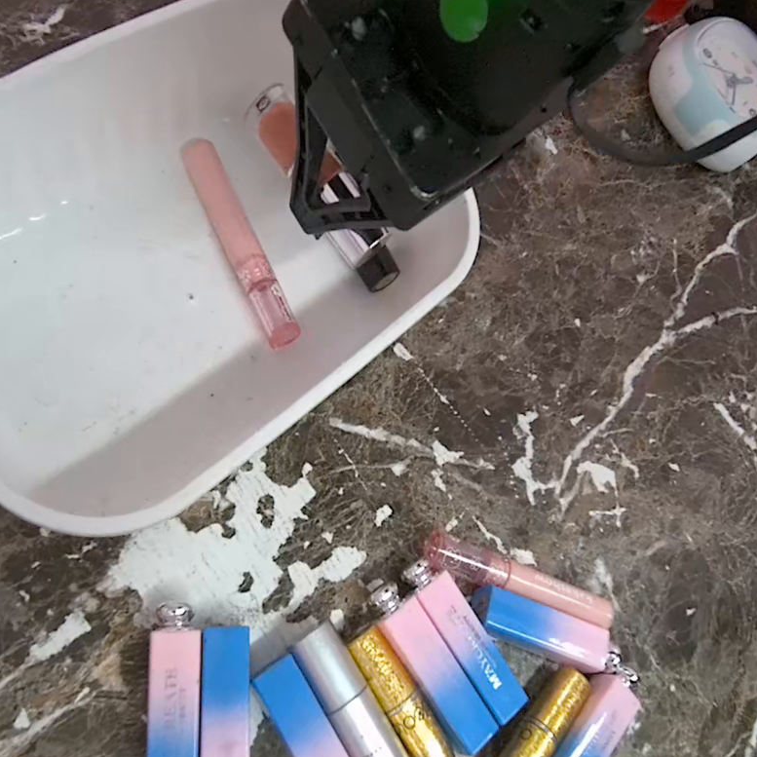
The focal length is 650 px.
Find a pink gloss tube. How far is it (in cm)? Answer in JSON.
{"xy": [207, 171], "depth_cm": 32.3}
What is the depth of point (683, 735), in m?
0.35
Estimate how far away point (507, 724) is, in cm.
32.3
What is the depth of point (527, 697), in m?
0.31
